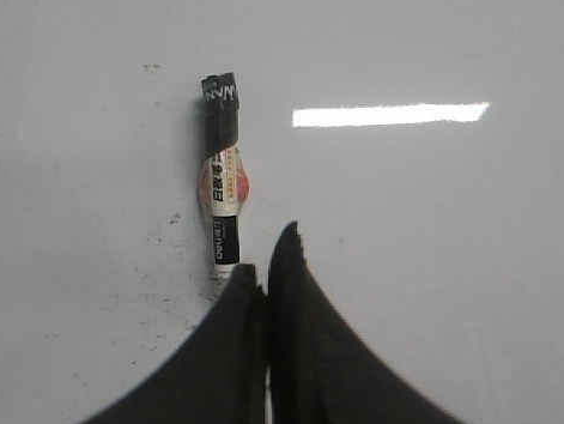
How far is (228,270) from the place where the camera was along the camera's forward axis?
0.33m

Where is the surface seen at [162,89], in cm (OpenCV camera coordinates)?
(-7.1, -7.2, 34.1)

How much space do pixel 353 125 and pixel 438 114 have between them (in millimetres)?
51

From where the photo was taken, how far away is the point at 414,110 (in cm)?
34.9

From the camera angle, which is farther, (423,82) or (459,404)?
(459,404)

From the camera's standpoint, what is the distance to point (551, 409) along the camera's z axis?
383 mm

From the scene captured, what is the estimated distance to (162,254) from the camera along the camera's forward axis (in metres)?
0.36

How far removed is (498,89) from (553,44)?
1.60 inches

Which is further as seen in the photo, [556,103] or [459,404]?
[459,404]

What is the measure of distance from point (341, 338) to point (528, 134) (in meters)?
0.30

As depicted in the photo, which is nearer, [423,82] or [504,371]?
[423,82]

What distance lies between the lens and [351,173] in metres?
0.35

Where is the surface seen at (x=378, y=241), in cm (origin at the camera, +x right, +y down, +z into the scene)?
(5.9, 1.8, 36.0)

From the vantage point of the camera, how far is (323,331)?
0.304 feet

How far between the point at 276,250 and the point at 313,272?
9.48 inches

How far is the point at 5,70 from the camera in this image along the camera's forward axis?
0.33 metres

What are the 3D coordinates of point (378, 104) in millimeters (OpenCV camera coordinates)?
(58, -64, 348)

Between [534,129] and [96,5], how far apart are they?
268mm

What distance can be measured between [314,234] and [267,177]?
45 mm

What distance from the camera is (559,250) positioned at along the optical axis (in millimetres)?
366

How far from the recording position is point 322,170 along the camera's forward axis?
0.35 m
